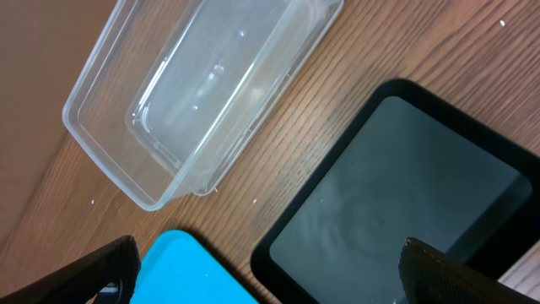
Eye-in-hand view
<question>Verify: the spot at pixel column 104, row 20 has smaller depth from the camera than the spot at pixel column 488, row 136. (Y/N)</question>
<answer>N</answer>
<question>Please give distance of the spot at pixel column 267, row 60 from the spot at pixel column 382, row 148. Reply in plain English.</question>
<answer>The estimated distance from the spot at pixel column 382, row 148 to the spot at pixel column 267, row 60 is 15.7 cm.</answer>
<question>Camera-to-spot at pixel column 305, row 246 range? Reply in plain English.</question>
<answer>In this image, the depth of the spot at pixel column 305, row 246 is roughly 33.0 cm.</answer>
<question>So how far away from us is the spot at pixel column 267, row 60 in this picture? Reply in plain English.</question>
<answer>The picture puts the spot at pixel column 267, row 60 at a depth of 28.5 cm.</answer>
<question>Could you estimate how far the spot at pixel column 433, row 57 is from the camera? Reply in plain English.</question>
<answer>Looking through the camera, the spot at pixel column 433, row 57 is about 28.9 cm away.</answer>
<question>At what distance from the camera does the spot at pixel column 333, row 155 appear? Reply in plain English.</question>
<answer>The range from the camera to the spot at pixel column 333, row 155 is 32.0 cm.</answer>
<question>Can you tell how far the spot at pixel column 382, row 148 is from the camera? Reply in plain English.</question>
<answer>The depth of the spot at pixel column 382, row 148 is 30.2 cm.</answer>
